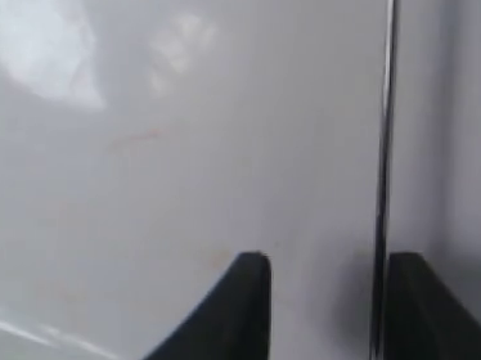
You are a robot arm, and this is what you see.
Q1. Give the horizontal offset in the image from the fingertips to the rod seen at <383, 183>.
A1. 0.012 metres right.

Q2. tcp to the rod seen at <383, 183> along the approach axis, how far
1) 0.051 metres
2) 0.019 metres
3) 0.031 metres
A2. 2) 0.019 metres

